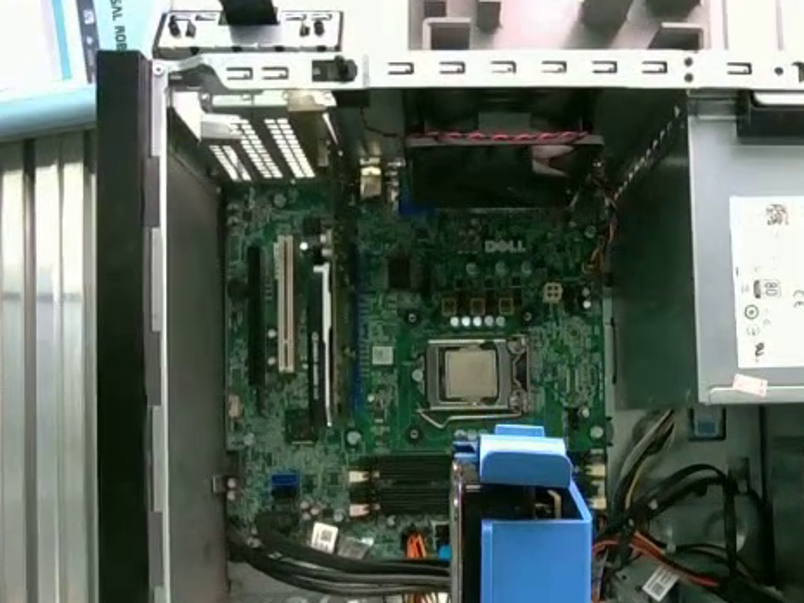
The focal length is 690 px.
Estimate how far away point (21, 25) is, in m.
0.428
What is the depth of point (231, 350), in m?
0.438
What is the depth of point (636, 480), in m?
0.439
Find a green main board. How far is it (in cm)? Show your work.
Position in the image: (506, 278)
Opposite edges: (225, 368), (603, 362)
Size in pixels = √((603 − 225)² + (368 − 362)²) = 378 px
Actual size ≈ 24.3 cm
Depth = focal length × actual size / size in pixels = 690 × 24.3 / 378 = 44.4 cm
